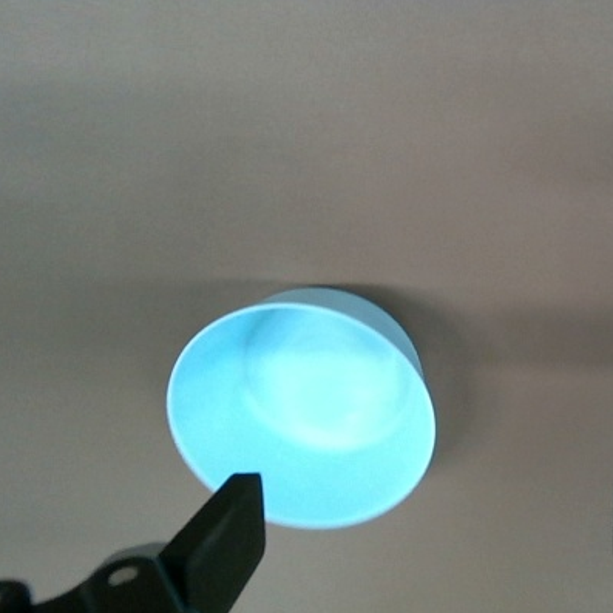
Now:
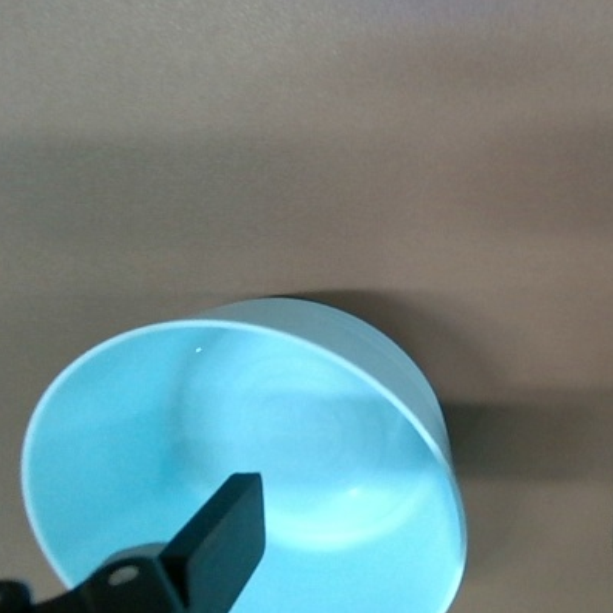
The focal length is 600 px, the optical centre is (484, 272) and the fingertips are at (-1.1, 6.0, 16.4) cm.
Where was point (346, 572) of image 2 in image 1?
[353, 462]
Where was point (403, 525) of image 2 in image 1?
[394, 431]
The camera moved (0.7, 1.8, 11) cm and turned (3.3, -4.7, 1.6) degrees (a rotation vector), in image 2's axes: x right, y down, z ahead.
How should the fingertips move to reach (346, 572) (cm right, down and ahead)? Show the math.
In image 1: (353, 462)
Lens distortion: small
Corrected for the turn = (353, 462) rotated by (-3.3, 4.7, -1.6) degrees = (408, 501)
Parallax in y = 501 - 572 = -71 px
Pixels from centre = 501 - 272 = 229 px
Depth = (focal length * move down - pixels from centre * move ahead) / parallax = (600 * 1.8 - 229 * 11) / (-71) = (1080 - 2519) / (-71) = -1439 / (-71) = 20.3 cm
Right of the camera = (x - centre x) * depth / focal length = (346 - 484) * 20.3 / 600 = -4.7 cm
Down from the camera = (y - centre y) * depth / focal length = (572 - 272) * 20.3 / 600 = 10.2 cm
From the fingertips = (right, down, depth) - fingertips = (-4.7, 10.2, 20.3) - (-1.1, 6.0, 16.4) = (-3.6, 4.2, 3.9) cm
Between the fingers? no
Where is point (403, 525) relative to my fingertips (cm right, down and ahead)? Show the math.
In image 1: (394, 431)
Lens distortion: small
Corrected for the turn = (394, 431) rotated by (-3.3, 4.7, -1.6) degrees = (448, 469)
Parallax in y = 469 - 525 = -56 px
Pixels from centre = 469 - 272 = 197 px
Depth = (focal length * move down - pixels from centre * move ahead) / parallax = (600 * 1.8 - 197 * 11) / (-56) = (1080 - 2167) / (-56) = -1087 / (-56) = 19.4 cm
Right of the camera = (x - centre x) * depth / focal length = (403 - 484) * 19.4 / 600 = -2.6 cm
Down from the camera = (y - centre y) * depth / focal length = (525 - 272) * 19.4 / 600 = 8.2 cm
From the fingertips = (right, down, depth) - fingertips = (-2.6, 8.2, 19.4) - (-1.1, 6.0, 16.4) = (-1.5, 2.2, 3.0) cm
Between the fingers? no
